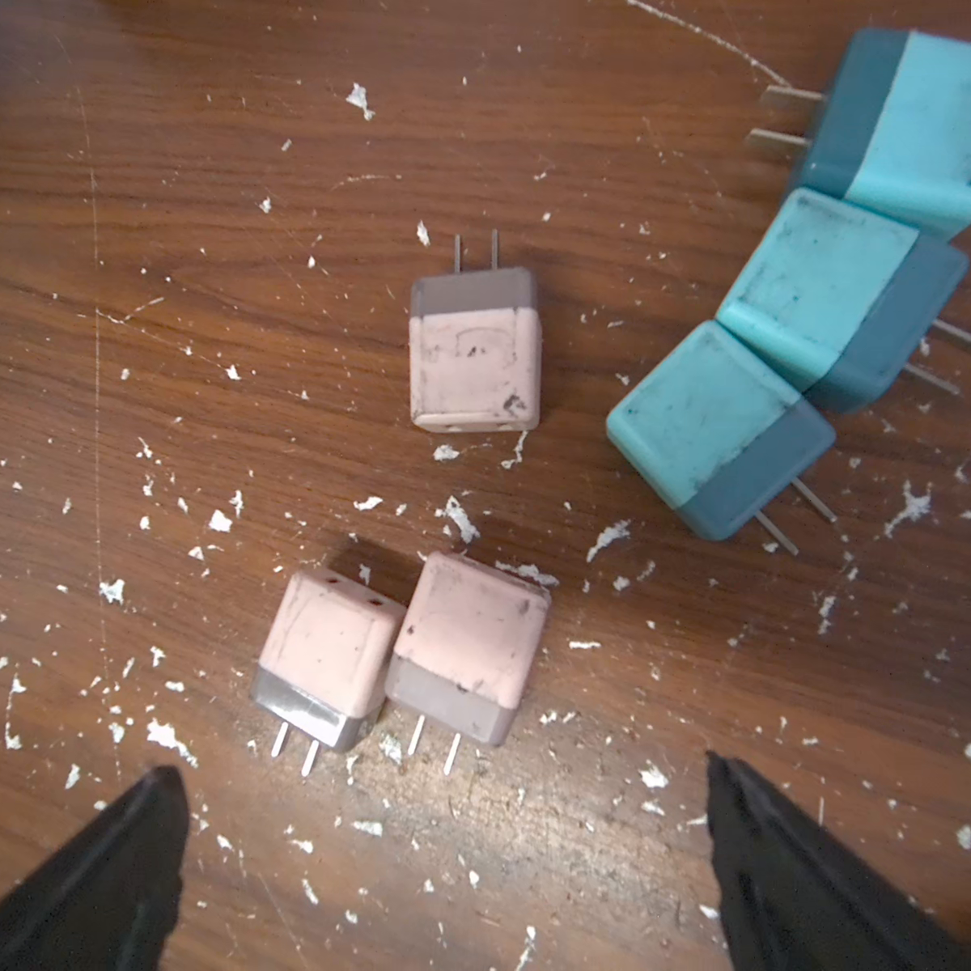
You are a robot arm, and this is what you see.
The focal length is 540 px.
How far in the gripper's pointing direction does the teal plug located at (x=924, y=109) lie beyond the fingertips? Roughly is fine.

Estimated 11 centimeters.

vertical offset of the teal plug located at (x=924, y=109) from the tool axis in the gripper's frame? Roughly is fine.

Shift 11 centimeters up.

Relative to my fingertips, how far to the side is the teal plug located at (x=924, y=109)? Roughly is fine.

I'd say 13 centimeters right.

